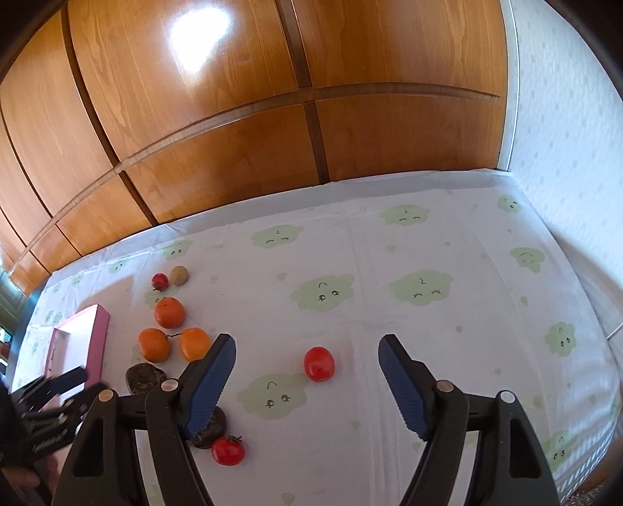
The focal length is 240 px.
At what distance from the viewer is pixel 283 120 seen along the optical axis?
12.66 inches

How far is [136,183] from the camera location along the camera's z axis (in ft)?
1.229

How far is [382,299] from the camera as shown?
0.778 ft

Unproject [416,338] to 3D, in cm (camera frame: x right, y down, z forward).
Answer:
(10.4, 6.3, 20.4)

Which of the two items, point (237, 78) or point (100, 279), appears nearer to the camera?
point (237, 78)

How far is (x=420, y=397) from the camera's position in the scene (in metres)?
0.063

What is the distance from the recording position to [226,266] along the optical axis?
311mm

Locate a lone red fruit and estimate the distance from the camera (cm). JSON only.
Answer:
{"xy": [319, 364], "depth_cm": 18.9}

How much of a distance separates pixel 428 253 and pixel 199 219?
0.380 metres

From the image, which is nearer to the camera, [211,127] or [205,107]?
[205,107]

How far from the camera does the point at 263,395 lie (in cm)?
19.7

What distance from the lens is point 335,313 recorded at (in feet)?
0.781

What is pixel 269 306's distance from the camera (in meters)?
0.259

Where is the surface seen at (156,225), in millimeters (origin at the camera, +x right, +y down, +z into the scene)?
(-344, -107, 465)

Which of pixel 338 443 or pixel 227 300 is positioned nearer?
pixel 338 443

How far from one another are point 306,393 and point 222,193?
377mm

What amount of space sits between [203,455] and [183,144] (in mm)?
445

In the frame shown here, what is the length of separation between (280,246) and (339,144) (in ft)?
0.667
